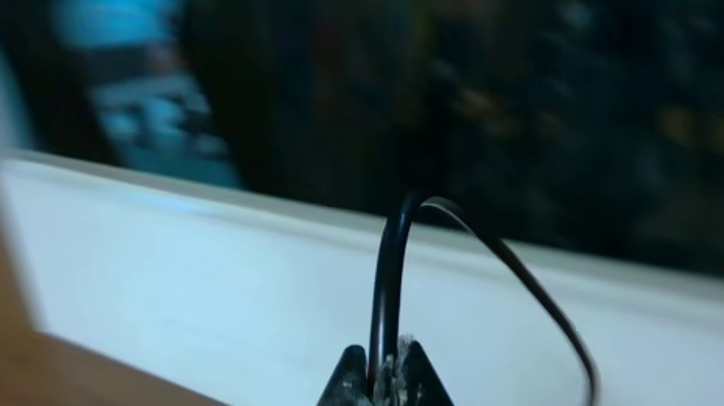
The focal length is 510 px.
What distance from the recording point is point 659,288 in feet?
1.614

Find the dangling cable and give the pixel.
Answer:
(388,283)

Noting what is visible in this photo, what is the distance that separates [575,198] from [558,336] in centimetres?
15.9

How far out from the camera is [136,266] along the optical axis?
2.762 feet

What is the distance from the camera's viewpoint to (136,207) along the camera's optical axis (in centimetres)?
79.2

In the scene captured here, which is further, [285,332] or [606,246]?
[285,332]

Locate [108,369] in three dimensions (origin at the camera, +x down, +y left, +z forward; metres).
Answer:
(0.319, 0.486, 0.966)

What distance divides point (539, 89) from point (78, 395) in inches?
36.03

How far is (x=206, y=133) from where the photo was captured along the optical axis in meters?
0.787

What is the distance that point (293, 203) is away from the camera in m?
0.711

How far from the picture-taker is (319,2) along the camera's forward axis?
2.091 ft

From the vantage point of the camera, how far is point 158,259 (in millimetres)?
810

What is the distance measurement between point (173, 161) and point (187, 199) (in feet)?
0.423

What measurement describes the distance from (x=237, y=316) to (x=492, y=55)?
1.703 feet

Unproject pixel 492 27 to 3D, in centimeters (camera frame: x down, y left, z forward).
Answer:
(-19.5, -14.5, 55.9)

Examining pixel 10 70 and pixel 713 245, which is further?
pixel 10 70

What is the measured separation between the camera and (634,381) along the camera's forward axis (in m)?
0.522

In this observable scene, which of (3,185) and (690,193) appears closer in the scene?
(690,193)
